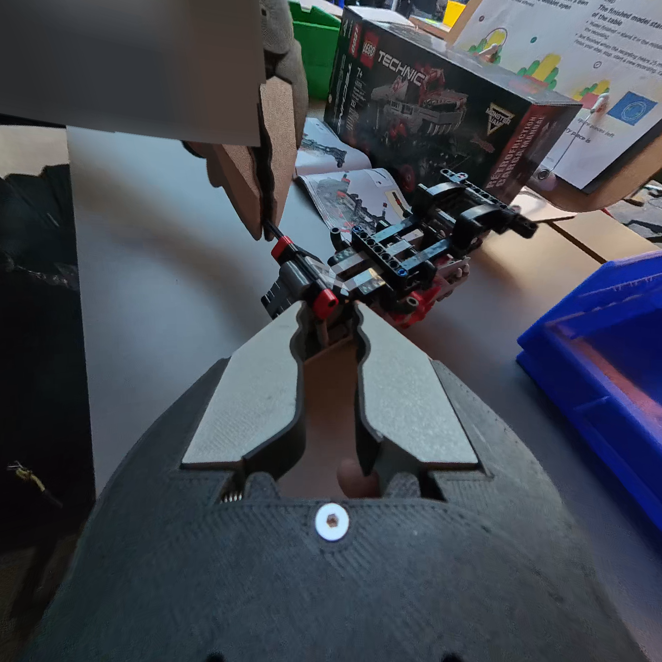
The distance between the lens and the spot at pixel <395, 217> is 35.5 cm.
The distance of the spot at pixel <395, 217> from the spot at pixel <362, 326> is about 28.9 cm.
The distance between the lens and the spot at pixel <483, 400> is 22.1 cm.
